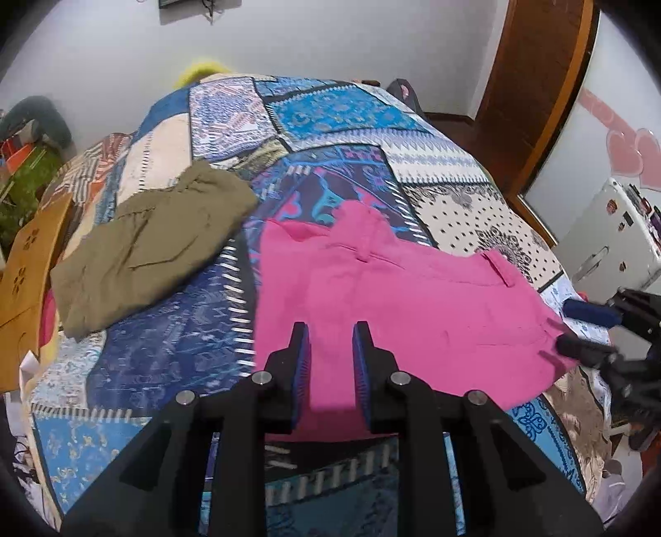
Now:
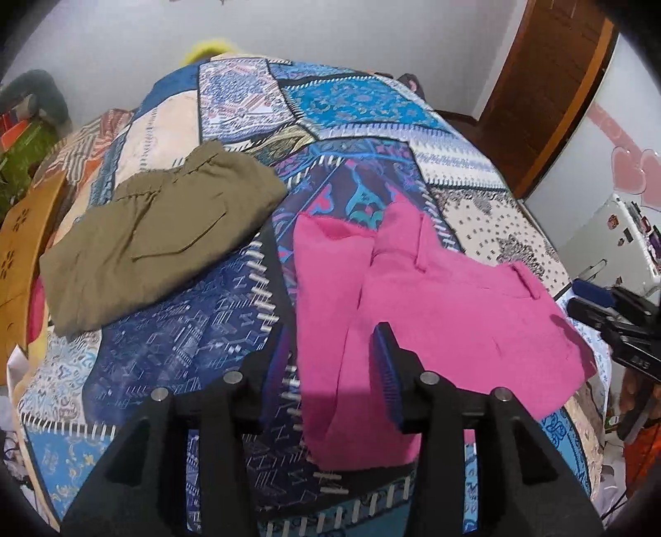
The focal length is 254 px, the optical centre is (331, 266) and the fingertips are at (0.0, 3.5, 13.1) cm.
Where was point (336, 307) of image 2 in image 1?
[298, 301]
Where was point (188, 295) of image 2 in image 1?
[177, 297]
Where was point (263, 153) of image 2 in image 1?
[245, 169]
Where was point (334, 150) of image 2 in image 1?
[304, 160]
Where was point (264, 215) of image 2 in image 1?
[238, 223]
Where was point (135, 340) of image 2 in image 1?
[131, 336]
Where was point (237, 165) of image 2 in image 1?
[219, 181]
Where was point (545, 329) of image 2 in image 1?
[519, 316]
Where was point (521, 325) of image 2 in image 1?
[491, 314]
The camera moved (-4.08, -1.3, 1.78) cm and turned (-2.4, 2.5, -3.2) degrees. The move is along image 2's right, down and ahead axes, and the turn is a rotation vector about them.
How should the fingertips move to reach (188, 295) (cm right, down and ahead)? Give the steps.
Same point in image 1: (177, 297)
Lens distortion: too large to triangulate
Depth ~ 20.3 cm
Right of the camera ~ -13.0 cm
Down from the camera ~ 2.6 cm
Offset = (right, down, depth) - fingertips = (-13.0, 2.6, 20.3) - (0.0, 3.5, 13.1) = (-13.0, -0.9, 7.2) cm
Between the fingers? no
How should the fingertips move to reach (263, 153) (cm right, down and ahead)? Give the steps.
Same point in image 1: (245, 169)
Lens distortion: too large to triangulate
Depth ~ 30.3 cm
Right of the camera ~ -9.0 cm
Down from the camera ~ -14.8 cm
Offset = (right, down, depth) - fingertips = (-9.0, -14.8, 30.3) - (0.0, 3.5, 13.1) = (-9.0, -18.3, 17.2) cm
Between the fingers? no
